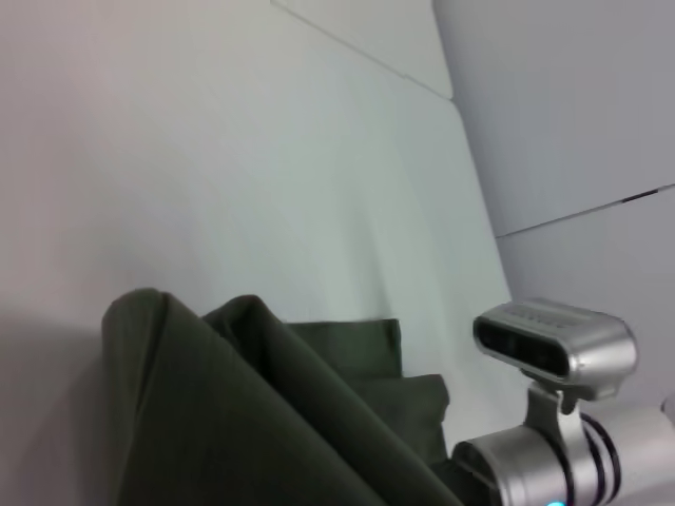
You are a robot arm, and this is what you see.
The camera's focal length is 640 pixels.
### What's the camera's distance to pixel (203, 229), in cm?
38.6 cm

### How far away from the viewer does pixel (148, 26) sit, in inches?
15.5 in

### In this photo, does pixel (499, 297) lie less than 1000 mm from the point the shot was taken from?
yes

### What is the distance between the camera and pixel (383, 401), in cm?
49.5 cm

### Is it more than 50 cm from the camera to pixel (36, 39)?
no

